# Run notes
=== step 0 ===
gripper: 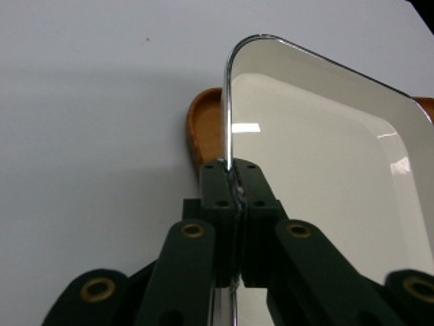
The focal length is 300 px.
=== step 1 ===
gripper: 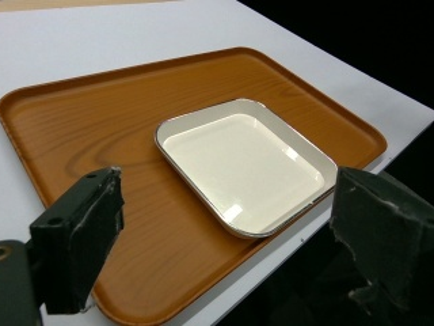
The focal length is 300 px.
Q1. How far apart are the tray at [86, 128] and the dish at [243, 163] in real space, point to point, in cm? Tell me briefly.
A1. Close to 16.4 cm.

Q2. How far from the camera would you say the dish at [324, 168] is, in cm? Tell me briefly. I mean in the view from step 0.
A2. Roughly 18.0 cm from the viewpoint.

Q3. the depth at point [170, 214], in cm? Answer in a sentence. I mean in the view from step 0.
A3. It's 16.8 cm away.

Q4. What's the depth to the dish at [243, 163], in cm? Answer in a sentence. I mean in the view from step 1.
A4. Its depth is about 30.9 cm.

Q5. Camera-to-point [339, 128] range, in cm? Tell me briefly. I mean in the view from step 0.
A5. Somewhere near 19.5 cm.

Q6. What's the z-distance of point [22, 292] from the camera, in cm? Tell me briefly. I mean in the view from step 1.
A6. 5.3 cm.

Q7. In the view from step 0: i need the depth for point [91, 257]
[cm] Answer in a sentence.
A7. It's about 14.1 cm away.

